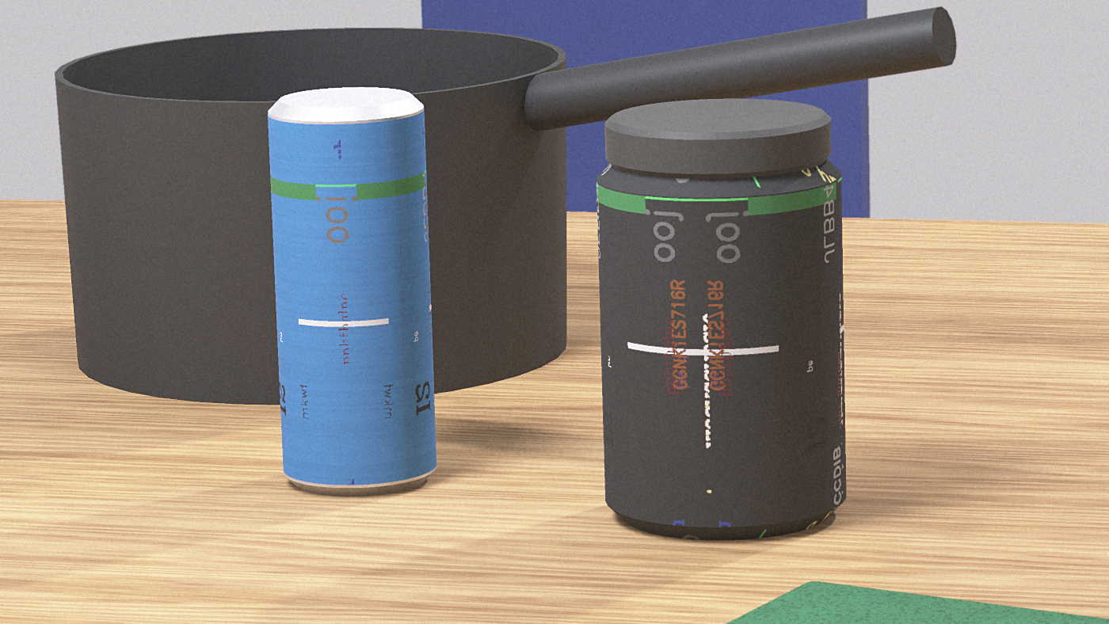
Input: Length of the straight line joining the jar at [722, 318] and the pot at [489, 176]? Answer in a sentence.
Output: The jar at [722, 318] and the pot at [489, 176] are 0.26 metres apart.
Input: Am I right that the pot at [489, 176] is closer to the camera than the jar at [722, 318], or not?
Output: no
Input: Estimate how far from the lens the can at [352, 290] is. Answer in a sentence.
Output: Judging by eye, the can at [352, 290] is 1.41 metres from the camera.
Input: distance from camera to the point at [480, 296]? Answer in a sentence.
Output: Relative to the camera, the point at [480, 296] sits at a depth of 1.58 metres.
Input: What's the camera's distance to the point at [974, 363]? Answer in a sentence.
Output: The range from the camera to the point at [974, 363] is 1.60 metres.
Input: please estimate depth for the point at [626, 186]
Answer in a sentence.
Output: The depth at the point at [626, 186] is 1.34 metres.
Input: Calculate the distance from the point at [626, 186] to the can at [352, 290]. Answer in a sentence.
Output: The can at [352, 290] lies at a distance from the point at [626, 186] of about 0.12 metres.
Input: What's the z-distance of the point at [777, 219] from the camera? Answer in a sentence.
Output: Relative to the camera, the point at [777, 219] sits at a depth of 1.33 metres.
